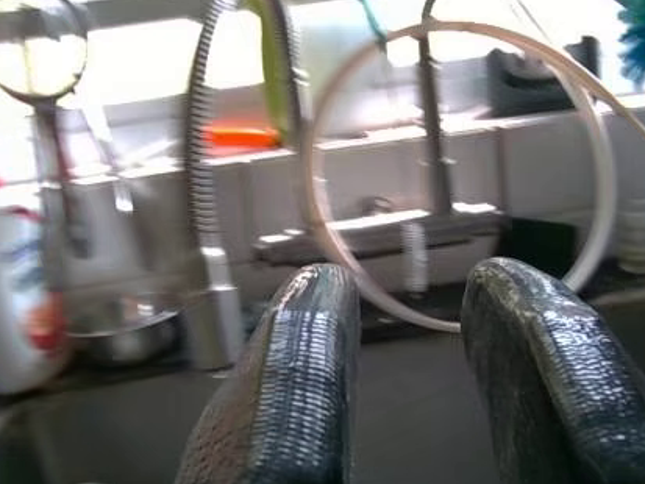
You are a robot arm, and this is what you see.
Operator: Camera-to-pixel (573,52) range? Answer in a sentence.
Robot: It's about 50.5 centimetres away.
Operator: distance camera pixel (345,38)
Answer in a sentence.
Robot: Its depth is about 47.8 centimetres.
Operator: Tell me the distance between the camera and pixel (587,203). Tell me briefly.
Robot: About 49.7 centimetres.
